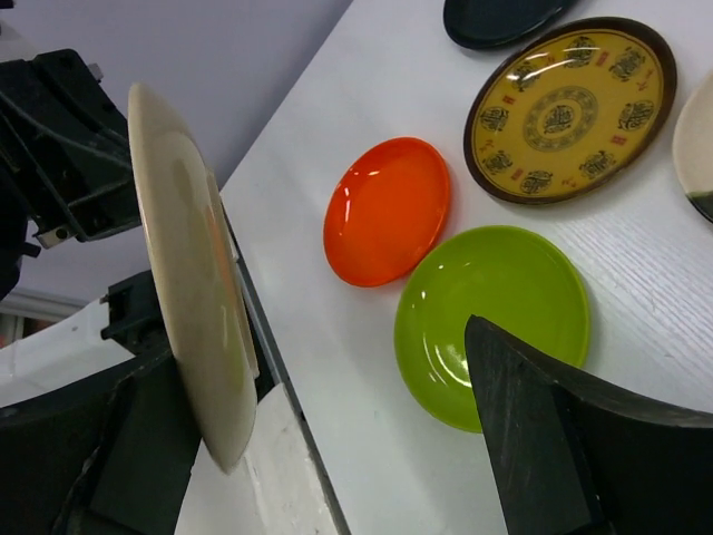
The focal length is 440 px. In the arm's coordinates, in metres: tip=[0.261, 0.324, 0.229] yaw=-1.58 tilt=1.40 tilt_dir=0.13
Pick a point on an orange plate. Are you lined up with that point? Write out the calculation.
Orange plate: at (387, 212)
Spot straight below the gripper: (343, 327)
Offset right in the picture ≈ -0.113 m (measured in the arm's xy plane; from this camera angle, the point appears right of the landing spot)
Offset up in the picture ≈ 0.195 m
Picture right, in the arm's axes = (cos(yaw), sin(yaw)) = (cos(-1.58), sin(-1.58)) = (-0.009, -1.000)
Picture up, in the arm's axes = (-sin(yaw), cos(yaw)) = (1.000, -0.009)
Move = offset right × picture right + offset up × picture up = -0.113 × (-0.009, -1.000) + 0.195 × (1.000, -0.009) = (0.196, 0.111) m
New position = tip + move = (0.261, 0.324) + (0.196, 0.111) = (0.457, 0.435) m
Length of the move = √(0.196² + 0.111²) = 0.225 m
Lined up (within 0.02 m)? 0.225 ≥ 0.02, so no
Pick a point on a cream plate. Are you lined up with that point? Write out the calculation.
Cream plate: at (176, 190)
Spot straight below the gripper: (343, 327)
Offset right in the picture ≈ 0.003 m
Offset up in the picture ≈ 0.019 m
Picture right, in the arm's axes = (cos(yaw), sin(yaw)) = (cos(-1.58), sin(-1.58)) = (-0.009, -1.000)
Picture up, in the arm's axes = (-sin(yaw), cos(yaw)) = (1.000, -0.009)
Move = offset right × picture right + offset up × picture up = 0.003 × (-0.009, -1.000) + 0.019 × (1.000, -0.009) = (0.019, -0.003) m
New position = tip + move = (0.261, 0.324) + (0.019, -0.003) = (0.280, 0.321) m
Length of the move = √(0.019² + (-0.003)²) = 0.019 m
Lined up (within 0.02 m)? 0.019 < 0.02, so yes
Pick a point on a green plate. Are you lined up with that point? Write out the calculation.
Green plate: at (498, 273)
Spot straight below the gripper: (343, 327)
Offset right in the picture ≈ -0.016 m (measured in the arm's xy plane; from this camera angle, the point appears right of the landing spot)
Offset up in the picture ≈ 0.097 m
Picture right, in the arm's axes = (cos(yaw), sin(yaw)) = (cos(-1.58), sin(-1.58)) = (-0.009, -1.000)
Picture up, in the arm's axes = (-sin(yaw), cos(yaw)) = (1.000, -0.009)
Move = offset right × picture right + offset up × picture up = -0.016 × (-0.009, -1.000) + 0.097 × (1.000, -0.009) = (0.097, 0.015) m
New position = tip + move = (0.261, 0.324) + (0.097, 0.015) = (0.358, 0.339) m
Length of the move = √(0.097² + 0.015²) = 0.098 m
Lined up (within 0.02 m)? 0.098 ≥ 0.02, so no
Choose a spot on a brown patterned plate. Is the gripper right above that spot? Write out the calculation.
Brown patterned plate: at (570, 110)
Spot straight below the gripper: (343, 327)
Offset right in the picture ≈ 0.064 m
Offset up in the picture ≈ 0.204 m
Picture right, in the arm's axes = (cos(yaw), sin(yaw)) = (cos(-1.58), sin(-1.58)) = (-0.009, -1.000)
Picture up, in the arm's axes = (-sin(yaw), cos(yaw)) = (1.000, -0.009)
Move = offset right × picture right + offset up × picture up = 0.064 × (-0.009, -1.000) + 0.204 × (1.000, -0.009) = (0.203, -0.066) m
New position = tip + move = (0.261, 0.324) + (0.203, -0.066) = (0.464, 0.258) m
Length of the move = √(0.203² + (-0.066)²) = 0.213 m
Lined up (within 0.02 m)? 0.213 ≥ 0.02, so no
